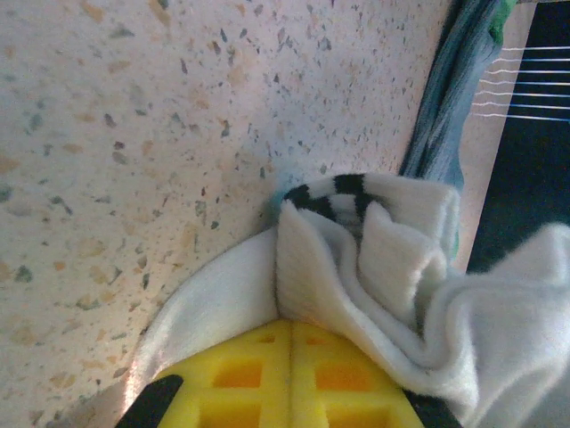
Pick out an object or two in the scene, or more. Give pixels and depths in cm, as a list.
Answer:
- white sock [356,268]: 8.2 cm
- grey-blue sock [450,117]: 17.4 cm

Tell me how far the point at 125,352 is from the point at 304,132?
0.070m

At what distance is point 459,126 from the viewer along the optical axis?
190mm

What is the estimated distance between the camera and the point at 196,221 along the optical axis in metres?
0.074

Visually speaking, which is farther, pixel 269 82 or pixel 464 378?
pixel 269 82

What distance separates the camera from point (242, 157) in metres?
0.081

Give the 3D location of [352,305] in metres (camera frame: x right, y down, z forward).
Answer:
(0.014, 0.019, 0.073)

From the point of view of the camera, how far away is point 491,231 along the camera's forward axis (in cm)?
61.3

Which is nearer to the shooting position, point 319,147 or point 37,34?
point 37,34

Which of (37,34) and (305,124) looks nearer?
(37,34)

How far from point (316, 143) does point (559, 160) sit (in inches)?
24.74

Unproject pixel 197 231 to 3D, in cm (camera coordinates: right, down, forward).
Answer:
(-1.9, 0.4, 7.5)

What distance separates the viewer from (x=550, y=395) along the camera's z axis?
0.068m

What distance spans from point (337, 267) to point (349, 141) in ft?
0.188

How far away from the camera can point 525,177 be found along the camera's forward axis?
582 millimetres

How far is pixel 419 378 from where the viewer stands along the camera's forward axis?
0.060 meters

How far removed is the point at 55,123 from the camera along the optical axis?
0.160 feet

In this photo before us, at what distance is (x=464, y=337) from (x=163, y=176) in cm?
6.2
